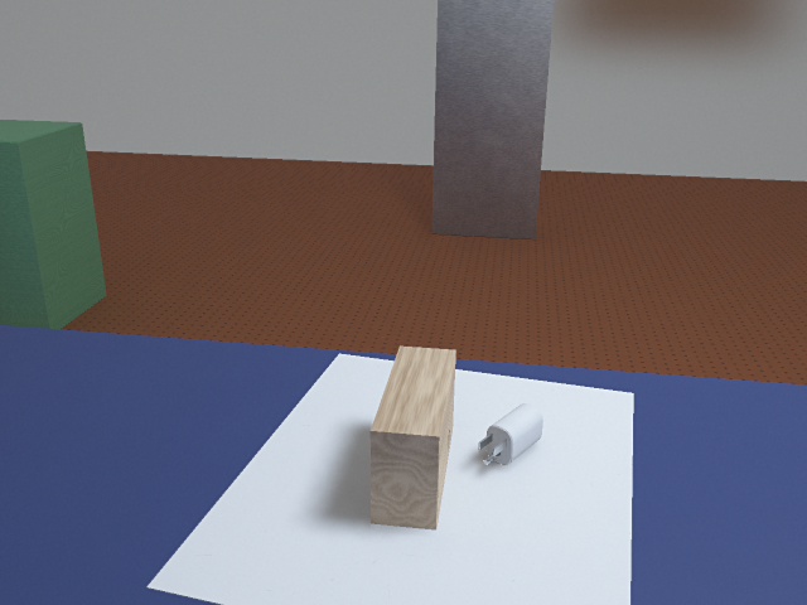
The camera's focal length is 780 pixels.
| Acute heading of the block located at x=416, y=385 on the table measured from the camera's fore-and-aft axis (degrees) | 8 |
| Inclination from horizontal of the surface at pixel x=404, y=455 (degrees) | 90 |
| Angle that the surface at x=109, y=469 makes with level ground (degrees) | 0 |
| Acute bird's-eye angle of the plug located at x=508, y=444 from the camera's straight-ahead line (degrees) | 39 |
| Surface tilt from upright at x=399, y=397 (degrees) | 90 |
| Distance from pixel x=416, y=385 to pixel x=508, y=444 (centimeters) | 8.7 |
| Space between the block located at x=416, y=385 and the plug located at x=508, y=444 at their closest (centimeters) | 2.3 |
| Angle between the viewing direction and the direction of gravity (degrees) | 68 |
